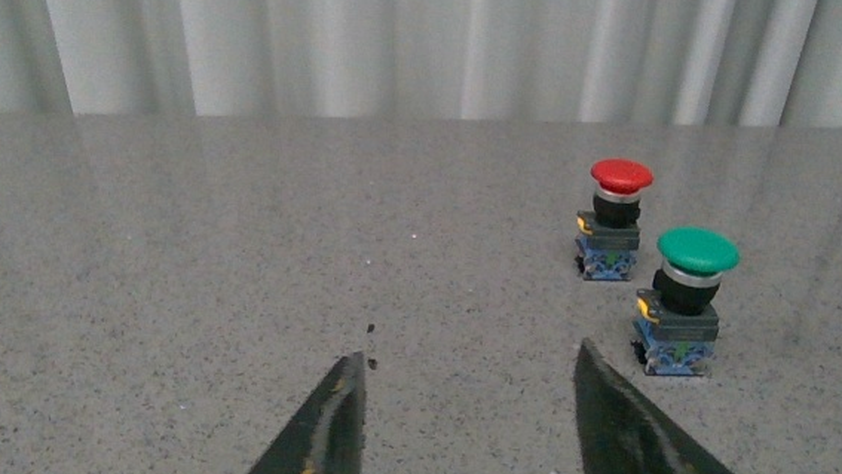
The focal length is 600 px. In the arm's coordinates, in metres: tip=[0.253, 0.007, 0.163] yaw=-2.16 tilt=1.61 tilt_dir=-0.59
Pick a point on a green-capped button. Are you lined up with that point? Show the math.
Green-capped button: at (686, 300)
Going straight down, the gripper lands: below the picture
Error right in the picture ~ 0.136 m
Error up in the picture ~ 0.168 m
Picture right, in the arm's axes = (cos(yaw), sin(yaw)) = (cos(-2.16), sin(-2.16)) = (-0.556, -0.831)
Picture up, in the arm's axes = (-sin(yaw), cos(yaw)) = (0.831, -0.556)
Move = error right * picture right + error up * picture up = 0.136 * (-0.556, -0.831) + 0.168 * (0.831, -0.556) = (0.064, -0.206) m
Goal = tip + move = (0.253, 0.007) + (0.064, -0.206) = (0.317, -0.199) m
Length of the move = sqrt(0.064**2 + (-0.206)**2) = 0.216 m
Lined up (within 0.02 m)? 0.216 >= 0.02, so no
